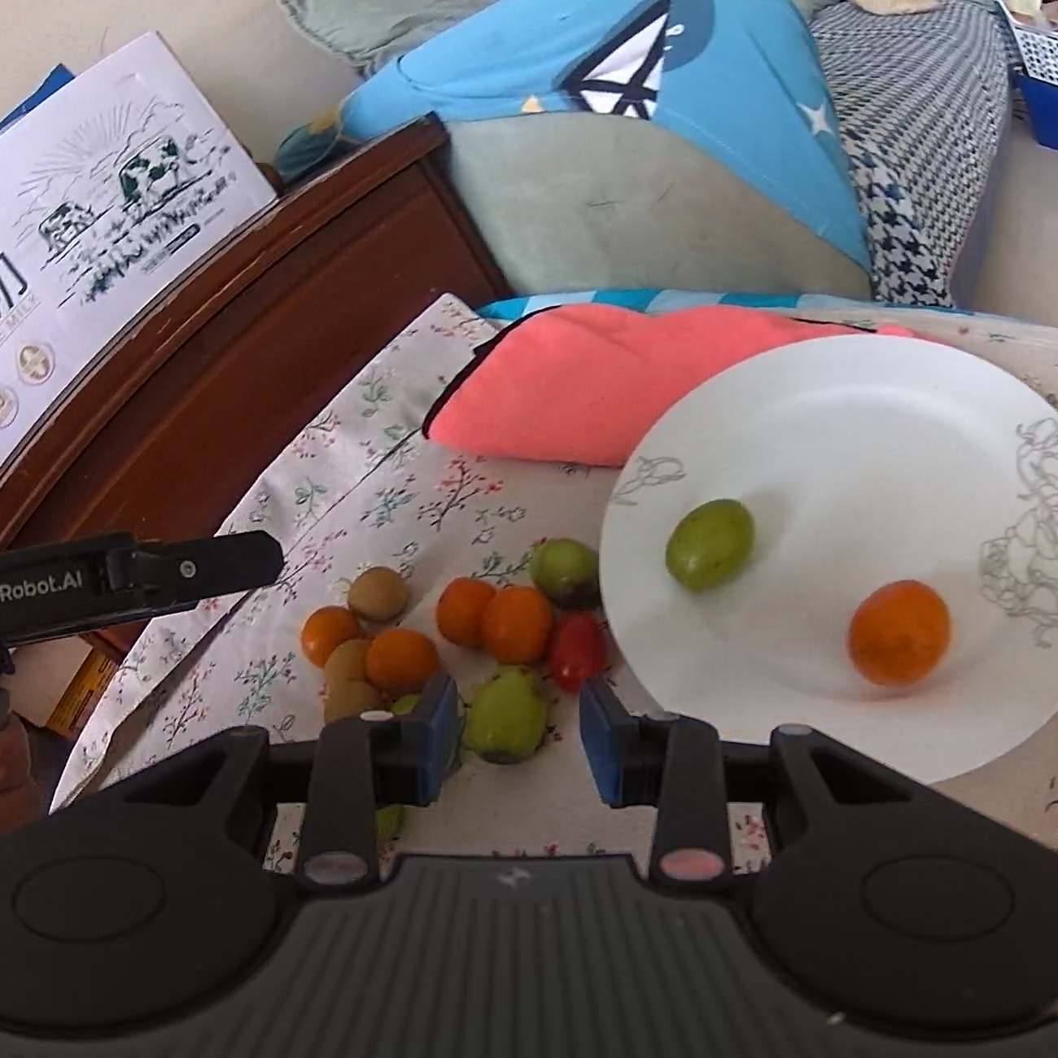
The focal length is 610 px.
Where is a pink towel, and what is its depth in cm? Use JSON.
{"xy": [572, 383], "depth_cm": 31.4}
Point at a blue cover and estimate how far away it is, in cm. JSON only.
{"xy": [731, 75], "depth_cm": 23.9}
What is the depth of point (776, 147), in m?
0.261
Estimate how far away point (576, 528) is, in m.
0.281
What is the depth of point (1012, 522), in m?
0.167
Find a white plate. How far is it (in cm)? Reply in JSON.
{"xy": [880, 461], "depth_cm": 21.4}
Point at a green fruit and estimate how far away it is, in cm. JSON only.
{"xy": [713, 541], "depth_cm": 20.6}
